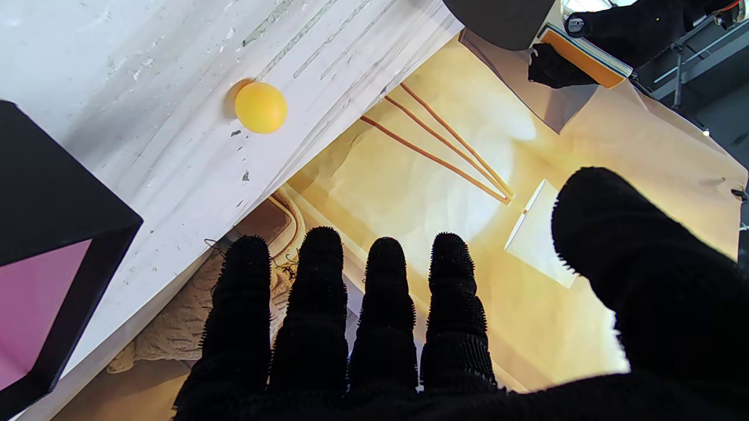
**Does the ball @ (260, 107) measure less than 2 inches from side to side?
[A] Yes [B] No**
A

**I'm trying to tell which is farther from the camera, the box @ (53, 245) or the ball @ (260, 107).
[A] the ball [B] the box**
A

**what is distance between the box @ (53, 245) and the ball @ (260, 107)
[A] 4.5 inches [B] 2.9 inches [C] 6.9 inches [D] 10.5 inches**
C

